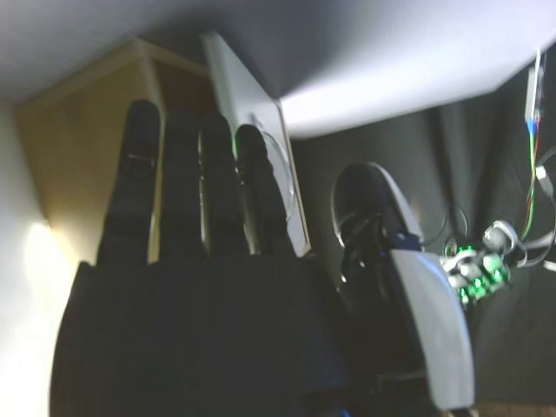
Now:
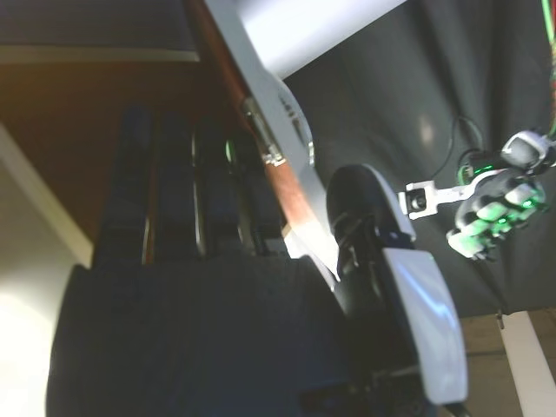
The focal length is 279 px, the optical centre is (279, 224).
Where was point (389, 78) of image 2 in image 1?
[398, 162]
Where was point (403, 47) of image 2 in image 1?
[415, 140]
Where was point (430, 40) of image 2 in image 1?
[438, 141]
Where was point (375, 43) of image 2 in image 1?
[393, 131]
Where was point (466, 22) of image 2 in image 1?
[468, 135]
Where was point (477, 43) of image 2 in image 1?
[474, 153]
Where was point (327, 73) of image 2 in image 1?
[348, 144]
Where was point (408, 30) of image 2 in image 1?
[422, 129]
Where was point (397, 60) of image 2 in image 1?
[408, 149]
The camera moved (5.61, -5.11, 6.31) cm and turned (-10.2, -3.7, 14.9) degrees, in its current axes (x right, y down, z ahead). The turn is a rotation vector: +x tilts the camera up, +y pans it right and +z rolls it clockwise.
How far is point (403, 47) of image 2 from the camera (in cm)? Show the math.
Same point in image 1: (415, 140)
Lens distortion: too large to triangulate
Depth by eye ≈ 73.9 cm
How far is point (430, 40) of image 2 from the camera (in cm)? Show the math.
Same point in image 1: (438, 141)
Lens distortion: too large to triangulate
Depth by eye ≈ 71.7 cm
